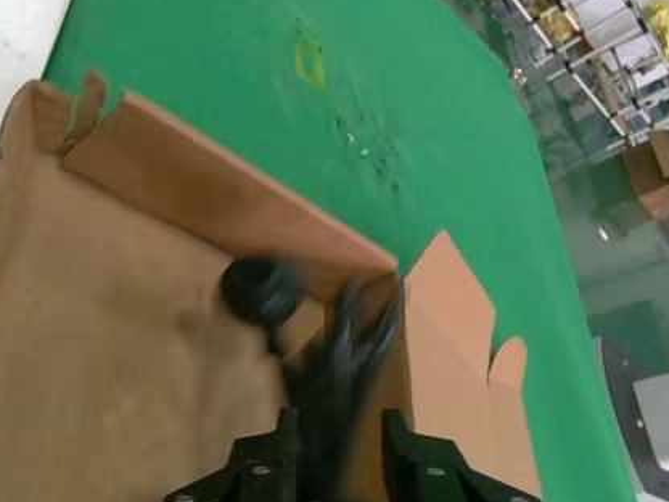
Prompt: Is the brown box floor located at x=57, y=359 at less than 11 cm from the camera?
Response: no

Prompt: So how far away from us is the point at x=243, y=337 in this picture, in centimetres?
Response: ~31.0 cm

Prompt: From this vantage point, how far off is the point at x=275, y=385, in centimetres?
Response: ~31.5 cm

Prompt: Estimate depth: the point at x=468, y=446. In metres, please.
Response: ~0.380 m

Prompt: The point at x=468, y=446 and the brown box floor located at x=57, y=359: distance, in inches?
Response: ~9.6 in

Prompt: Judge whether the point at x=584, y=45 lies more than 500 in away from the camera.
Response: no

